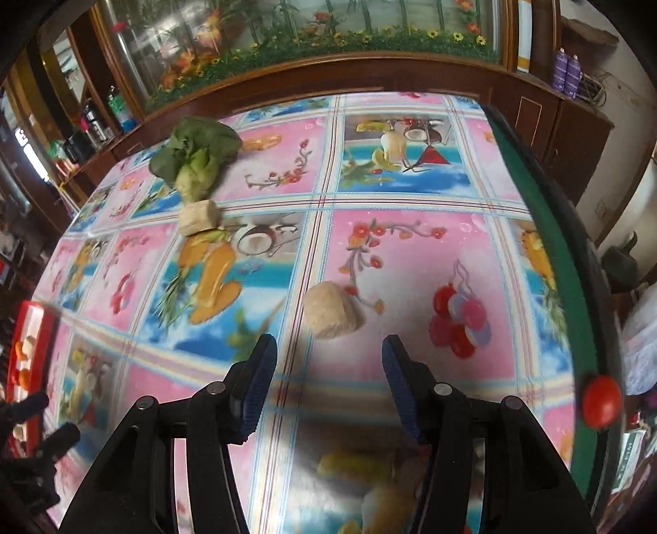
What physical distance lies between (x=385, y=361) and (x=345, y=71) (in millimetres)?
1014

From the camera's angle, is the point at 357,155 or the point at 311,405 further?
the point at 357,155

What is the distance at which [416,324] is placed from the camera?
0.441ft

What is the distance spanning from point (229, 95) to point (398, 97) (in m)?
0.95

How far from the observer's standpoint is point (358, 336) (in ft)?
0.45

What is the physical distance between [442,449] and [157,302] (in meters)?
0.21

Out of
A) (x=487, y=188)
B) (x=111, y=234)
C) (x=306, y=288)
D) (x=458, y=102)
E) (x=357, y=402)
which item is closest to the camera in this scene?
(x=357, y=402)

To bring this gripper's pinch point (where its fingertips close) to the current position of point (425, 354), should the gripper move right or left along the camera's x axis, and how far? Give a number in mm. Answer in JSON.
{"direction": "right", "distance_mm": 52}

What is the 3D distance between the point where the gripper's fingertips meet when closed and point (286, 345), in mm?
27

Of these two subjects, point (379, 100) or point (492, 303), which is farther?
point (379, 100)

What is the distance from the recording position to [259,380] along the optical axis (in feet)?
0.29

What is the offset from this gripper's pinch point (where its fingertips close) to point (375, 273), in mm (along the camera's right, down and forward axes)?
(30, -37, 28)

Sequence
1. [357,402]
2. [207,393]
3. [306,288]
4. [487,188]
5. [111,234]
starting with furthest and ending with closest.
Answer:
[111,234], [487,188], [306,288], [357,402], [207,393]

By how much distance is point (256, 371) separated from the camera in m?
0.09

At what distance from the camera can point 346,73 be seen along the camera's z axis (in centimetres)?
73.2

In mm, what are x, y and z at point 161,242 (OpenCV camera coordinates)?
(-165, -32, 215)

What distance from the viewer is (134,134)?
2.972ft

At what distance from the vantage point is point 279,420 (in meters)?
0.12

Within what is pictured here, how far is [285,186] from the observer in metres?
0.22

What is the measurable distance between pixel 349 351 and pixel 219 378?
80 mm

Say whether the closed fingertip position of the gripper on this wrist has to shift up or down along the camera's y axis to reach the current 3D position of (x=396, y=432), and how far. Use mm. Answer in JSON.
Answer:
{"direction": "down", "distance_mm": 42}

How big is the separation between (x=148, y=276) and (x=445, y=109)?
1.198 ft

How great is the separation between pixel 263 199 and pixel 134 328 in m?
0.16

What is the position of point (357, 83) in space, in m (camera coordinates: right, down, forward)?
(0.122, -0.737, 0.766)

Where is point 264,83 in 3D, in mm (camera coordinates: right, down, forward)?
(-248, -770, 785)

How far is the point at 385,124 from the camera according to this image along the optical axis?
233 mm
